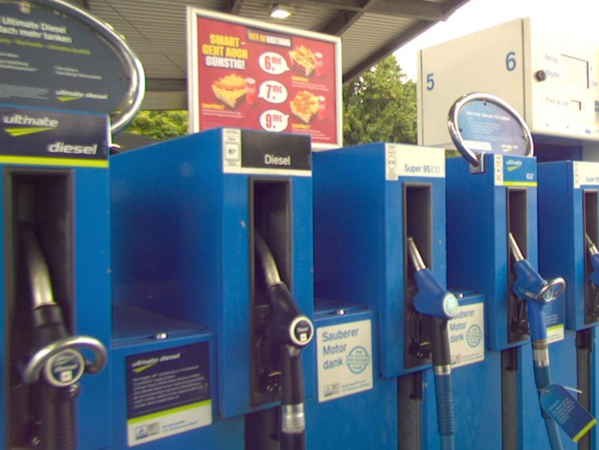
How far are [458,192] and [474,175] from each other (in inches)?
3.2

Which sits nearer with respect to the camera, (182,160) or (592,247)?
(592,247)

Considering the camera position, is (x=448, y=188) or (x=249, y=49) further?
(x=448, y=188)

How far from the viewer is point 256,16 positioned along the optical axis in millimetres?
1533

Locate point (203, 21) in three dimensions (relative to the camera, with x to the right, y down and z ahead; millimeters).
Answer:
(-223, -466, 1484)

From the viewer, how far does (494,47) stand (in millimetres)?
1893

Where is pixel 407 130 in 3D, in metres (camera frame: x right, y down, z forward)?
(0.29, -0.24, 1.58)

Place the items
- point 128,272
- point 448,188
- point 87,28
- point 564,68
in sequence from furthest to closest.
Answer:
point 128,272 > point 564,68 > point 448,188 > point 87,28

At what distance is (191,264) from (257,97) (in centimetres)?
118

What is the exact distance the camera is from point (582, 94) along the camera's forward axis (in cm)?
167

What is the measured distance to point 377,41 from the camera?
1.53 metres

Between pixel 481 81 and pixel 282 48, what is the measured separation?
2.77ft

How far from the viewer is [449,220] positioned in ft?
5.65

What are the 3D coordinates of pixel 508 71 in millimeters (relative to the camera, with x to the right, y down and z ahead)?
(664, -471, 1852)

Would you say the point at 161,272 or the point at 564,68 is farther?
the point at 161,272

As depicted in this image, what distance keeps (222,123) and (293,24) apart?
268 millimetres

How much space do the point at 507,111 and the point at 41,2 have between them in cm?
133

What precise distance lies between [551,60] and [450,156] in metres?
0.55

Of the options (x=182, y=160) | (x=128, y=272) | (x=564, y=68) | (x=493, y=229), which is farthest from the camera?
(x=182, y=160)

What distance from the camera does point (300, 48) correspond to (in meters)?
1.51

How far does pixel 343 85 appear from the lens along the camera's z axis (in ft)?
5.26

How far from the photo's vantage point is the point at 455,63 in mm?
2055

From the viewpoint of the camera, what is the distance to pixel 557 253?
2440 centimetres
